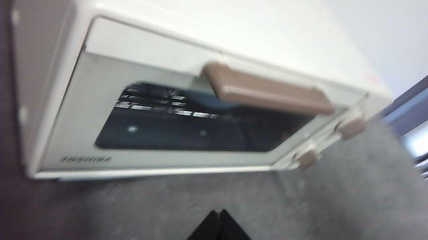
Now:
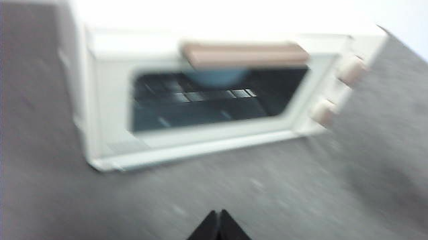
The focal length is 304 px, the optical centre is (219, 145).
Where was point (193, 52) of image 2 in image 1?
[220, 78]
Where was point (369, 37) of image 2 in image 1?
[382, 98]
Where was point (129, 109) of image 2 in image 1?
[107, 117]
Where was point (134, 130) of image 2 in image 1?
[104, 141]
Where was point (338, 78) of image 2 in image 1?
[338, 129]
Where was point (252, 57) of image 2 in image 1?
[280, 99]
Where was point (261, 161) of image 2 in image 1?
[230, 191]
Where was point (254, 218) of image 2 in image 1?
out of view
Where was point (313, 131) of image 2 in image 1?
[288, 169]
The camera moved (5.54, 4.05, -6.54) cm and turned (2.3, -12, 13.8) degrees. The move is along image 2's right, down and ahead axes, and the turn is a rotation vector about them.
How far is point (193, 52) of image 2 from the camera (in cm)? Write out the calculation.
Match in image 1: (220, 78)
Lens distortion: small
Corrected for the turn = (220, 78) rotated by (-2.3, 12, -13.8) degrees = (269, 84)
Shift in x = 269 - 193 = 76 px
Pixels from centre = 269 - 219 = 50 px
Depth = (focal length · move right - pixels from centre · move ahead) / shift = (304 · 5.54 - 50 · (-6.54)) / 76 = (1684.16 - (-327)) / 76 = 2011.16 / 76 = 26.5 cm
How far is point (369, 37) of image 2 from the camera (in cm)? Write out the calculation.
Match in image 1: (382, 98)
Lens distortion: small
Corrected for the turn = (382, 98) rotated by (-2.3, 12, -13.8) degrees = (455, 54)
Shift in x = 455 - 369 = 86 px
Pixels from centre = 455 - 219 = 236 px
Depth = (focal length · move right - pixels from centre · move ahead) / shift = (304 · 5.54 - 236 · (-6.54)) / 86 = (1684.16 - (-1543.44)) / 86 = 3227.6 / 86 = 37.5 cm
